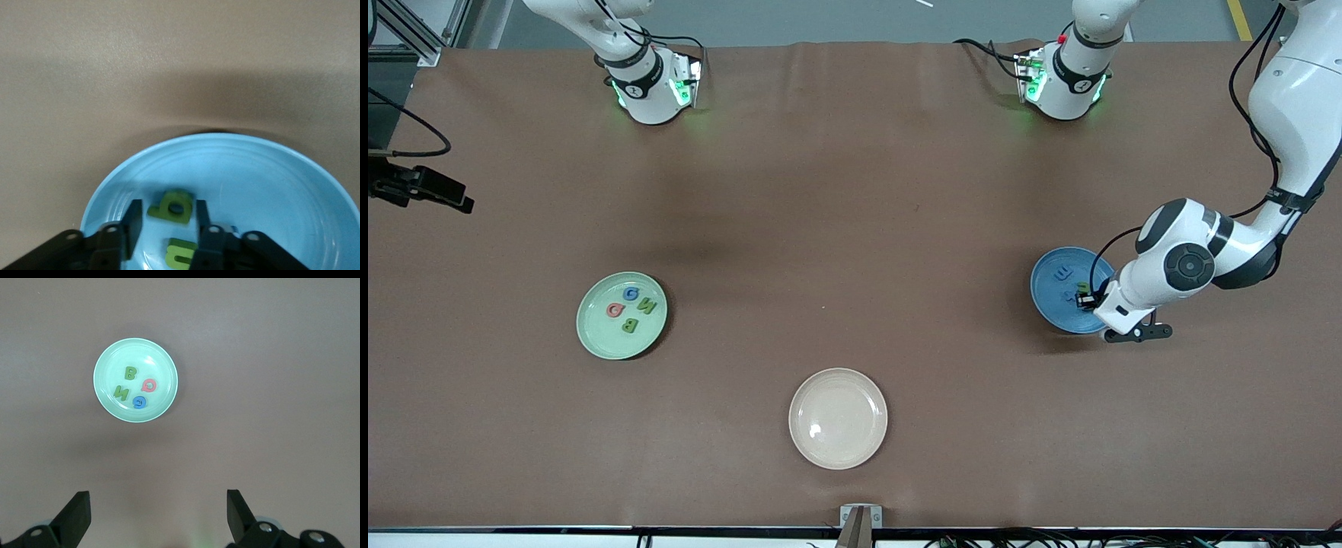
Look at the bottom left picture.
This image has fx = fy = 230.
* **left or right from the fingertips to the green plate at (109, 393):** Left.
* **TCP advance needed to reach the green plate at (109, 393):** 41 centimetres.
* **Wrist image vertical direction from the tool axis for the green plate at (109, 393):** Up.
